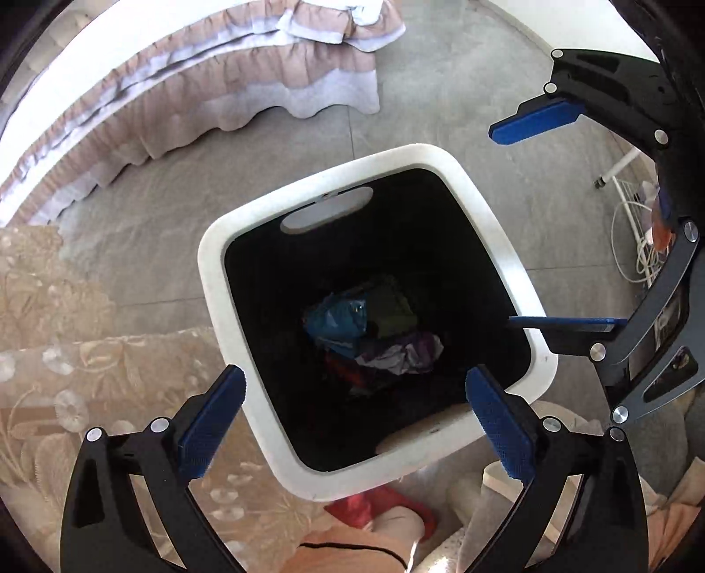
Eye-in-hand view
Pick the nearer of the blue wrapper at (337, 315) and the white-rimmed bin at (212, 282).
white-rimmed bin
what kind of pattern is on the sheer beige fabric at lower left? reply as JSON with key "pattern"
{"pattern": "floral"}
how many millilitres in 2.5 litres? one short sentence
2.5 litres is 2500 millilitres.
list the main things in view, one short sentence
There's a bin with some crumpled items inside, ruffled fabric, a sheer beige cloth, a tiled floor, a cable, a person's foot in red footwear and black gripper fingers with blue pads.
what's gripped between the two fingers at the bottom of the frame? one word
Nothing
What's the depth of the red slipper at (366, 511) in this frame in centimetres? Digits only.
31.6
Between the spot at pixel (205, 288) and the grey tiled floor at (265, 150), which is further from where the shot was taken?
grey tiled floor at (265, 150)
